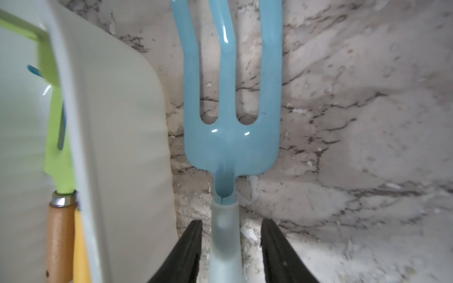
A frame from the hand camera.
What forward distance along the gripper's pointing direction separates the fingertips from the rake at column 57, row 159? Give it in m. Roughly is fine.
0.05
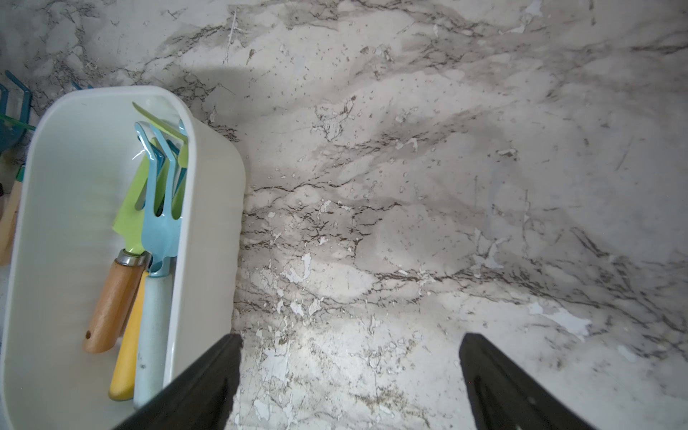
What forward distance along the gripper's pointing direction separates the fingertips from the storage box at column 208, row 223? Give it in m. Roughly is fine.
0.07
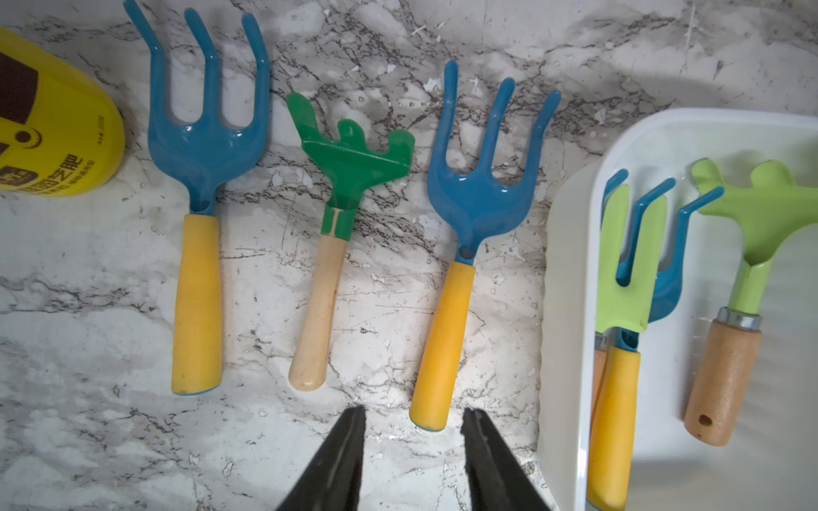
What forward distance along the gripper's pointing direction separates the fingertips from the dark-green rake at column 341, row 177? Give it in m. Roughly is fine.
0.13
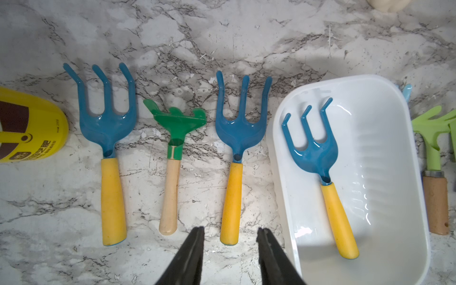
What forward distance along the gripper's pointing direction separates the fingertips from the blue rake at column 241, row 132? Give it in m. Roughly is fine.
0.15
